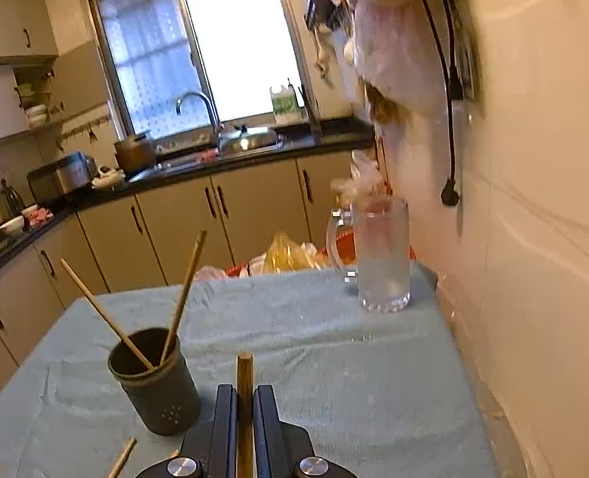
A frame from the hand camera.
### Pick the farther one: point <159, 111> or point <250, 212>.
Point <159, 111>, it's more distant.

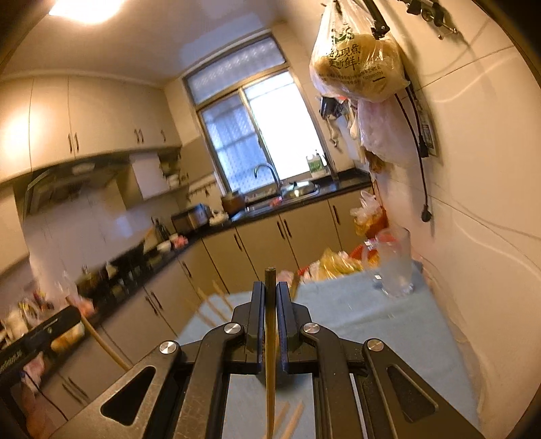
### Pick the farther one: point <154, 145> or point <258, 175>.
Point <258, 175>, it's more distant.

